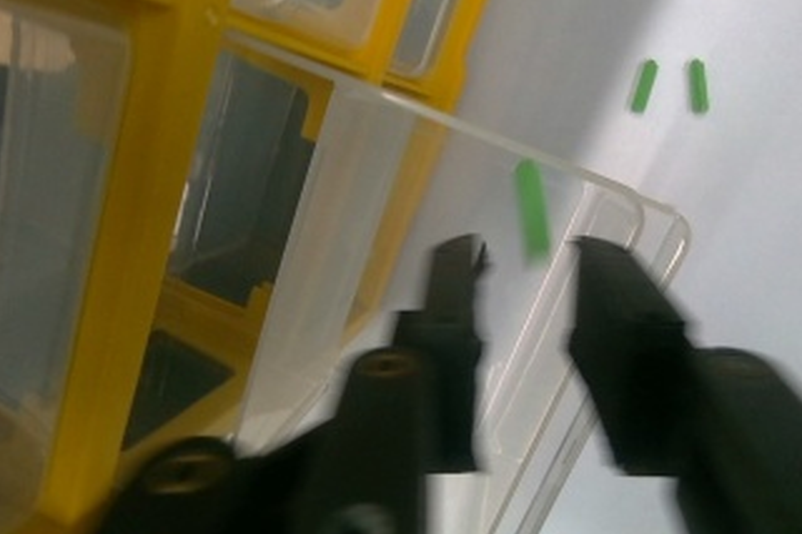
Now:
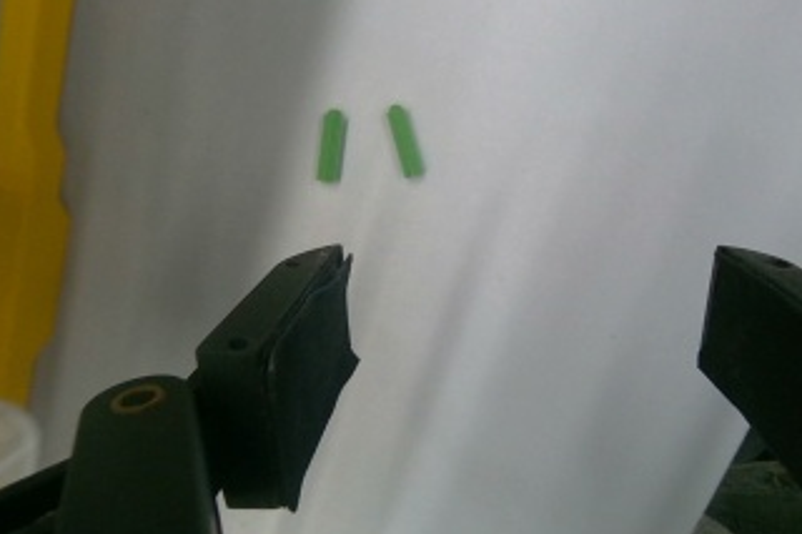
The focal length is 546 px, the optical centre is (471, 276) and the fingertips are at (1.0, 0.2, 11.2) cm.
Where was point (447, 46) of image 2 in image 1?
[740, 19]
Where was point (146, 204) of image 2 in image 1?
[503, 118]
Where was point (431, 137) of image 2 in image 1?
[717, 84]
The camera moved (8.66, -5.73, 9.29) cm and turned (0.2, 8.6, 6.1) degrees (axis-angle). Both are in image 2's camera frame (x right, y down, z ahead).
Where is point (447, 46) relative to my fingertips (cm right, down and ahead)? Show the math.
In image 1: (740, 19)
Lens distortion: small
Corrected for the turn = (740, 19) rotated by (-0.2, -8.6, -6.1) degrees = (618, 14)
Disparity in x = 618 - 447 = 171 px
Pixels from centre = 618 - 471 = 147 px
Depth = (focal length * move right - pixels from centre * move ahead) / disparity = (546 * 8.66 - 147 * 9.29) / 171 = (4728.36 - 1365.63) / 171 = 3362.73 / 171 = 19.7 cm
Right of the camera = (x - centre x) * depth / focal length = (447 - 471) * 19.7 / 546 = -0.9 cm
Down from the camera = (y - centre y) * depth / focal length = (46 - 276) * 19.7 / 546 = -8.3 cm
From the fingertips = (right, down, depth) - fingertips = (-0.9, -8.3, 19.7) - (1.0, 0.2, 11.2) = (-1.9, -8.5, 8.5) cm
Between the fingers? no
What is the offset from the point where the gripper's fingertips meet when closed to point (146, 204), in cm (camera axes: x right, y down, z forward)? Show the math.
In image 1: (503, 118)
Lens distortion: small
Corrected for the turn = (503, 118) rotated by (-0.2, -8.6, -6.1) degrees = (404, 121)
Disparity in x = 404 - 146 = 258 px
Pixels from centre = 404 - 471 = -67 px
Depth = (focal length * move right - pixels from centre * move ahead) / disparity = (546 * 8.66 - (-67) * 9.29) / 258 = (4728.36 - (-622.43)) / 258 = 5350.79 / 258 = 20.7 cm
Right of the camera = (x - centre x) * depth / focal length = (146 - 471) * 20.7 / 546 = -12.3 cm
Down from the camera = (y - centre y) * depth / focal length = (204 - 276) * 20.7 / 546 = -2.7 cm
From the fingertips = (right, down, depth) - fingertips = (-12.3, -2.7, 20.7) - (1.0, 0.2, 11.2) = (-13.3, -2.9, 9.5) cm
Between the fingers? no
